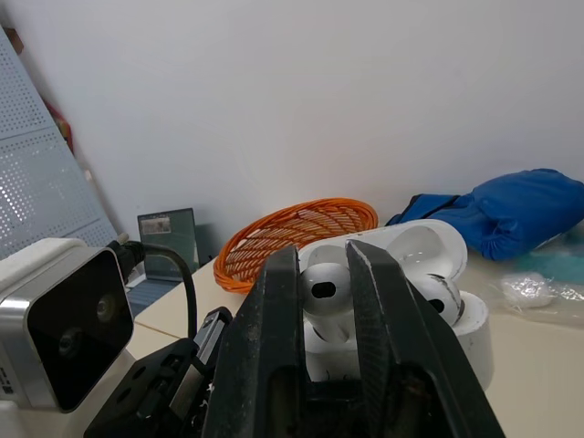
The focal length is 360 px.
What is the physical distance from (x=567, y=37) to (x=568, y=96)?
0.235ft

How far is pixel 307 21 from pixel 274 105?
0.169 meters

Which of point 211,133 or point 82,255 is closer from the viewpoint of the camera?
point 82,255

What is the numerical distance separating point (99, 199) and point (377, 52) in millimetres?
1151

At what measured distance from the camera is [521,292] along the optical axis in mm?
409

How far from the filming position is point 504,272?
466 mm

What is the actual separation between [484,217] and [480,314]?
0.444 metres

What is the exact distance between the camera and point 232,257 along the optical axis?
0.657 meters

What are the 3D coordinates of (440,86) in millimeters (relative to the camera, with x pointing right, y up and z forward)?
(224, 204, 545)

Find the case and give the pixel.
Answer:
(471,330)

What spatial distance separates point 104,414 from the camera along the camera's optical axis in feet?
0.415

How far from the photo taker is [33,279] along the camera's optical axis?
0.112 meters

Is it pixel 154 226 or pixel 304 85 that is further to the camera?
pixel 154 226

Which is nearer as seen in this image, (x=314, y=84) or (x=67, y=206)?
(x=314, y=84)

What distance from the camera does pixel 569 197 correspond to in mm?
442

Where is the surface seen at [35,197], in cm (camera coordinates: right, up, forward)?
(-85.1, 6.8, 114.8)

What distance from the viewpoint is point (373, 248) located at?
0.088m

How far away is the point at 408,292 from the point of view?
71mm

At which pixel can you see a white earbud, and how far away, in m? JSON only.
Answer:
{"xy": [325, 289], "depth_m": 0.091}
